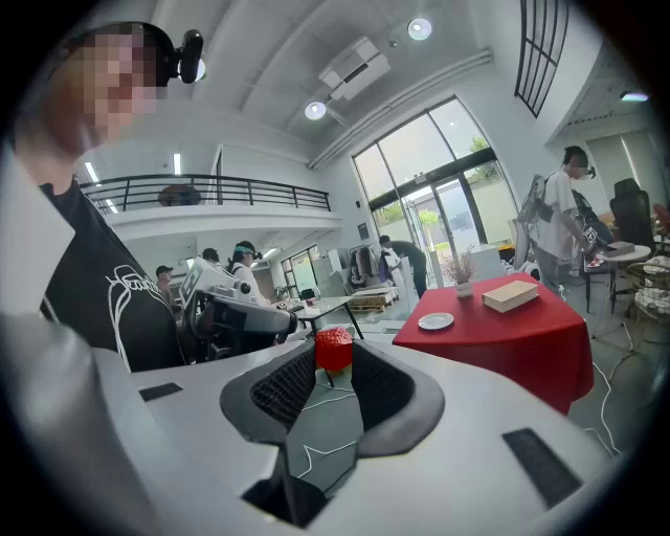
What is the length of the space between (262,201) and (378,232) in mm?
3217

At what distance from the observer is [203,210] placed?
241.6 centimetres

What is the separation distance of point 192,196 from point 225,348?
3.915 meters

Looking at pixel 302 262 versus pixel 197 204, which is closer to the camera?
pixel 197 204

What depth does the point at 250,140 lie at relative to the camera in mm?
3351

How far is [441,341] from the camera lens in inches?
17.83

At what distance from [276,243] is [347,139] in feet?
12.552

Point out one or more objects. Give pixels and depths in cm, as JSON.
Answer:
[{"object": "plate", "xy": [436, 321], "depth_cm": 59.8}, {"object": "strawberry", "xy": [335, 348], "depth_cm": 10.2}]

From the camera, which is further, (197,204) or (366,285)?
(366,285)

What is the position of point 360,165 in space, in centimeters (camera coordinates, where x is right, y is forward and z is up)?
(84.6, 437.1, 299.4)

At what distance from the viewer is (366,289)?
4071mm

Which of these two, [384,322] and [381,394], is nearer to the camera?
[381,394]

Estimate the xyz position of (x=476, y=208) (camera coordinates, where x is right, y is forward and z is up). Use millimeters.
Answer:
(3217, 2705, 1218)

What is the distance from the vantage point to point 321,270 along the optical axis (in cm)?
517.2

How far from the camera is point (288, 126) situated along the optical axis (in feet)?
12.228

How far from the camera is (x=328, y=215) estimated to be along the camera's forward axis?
462.0 cm

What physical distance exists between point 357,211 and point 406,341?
4.341 meters

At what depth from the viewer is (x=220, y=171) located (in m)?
2.896
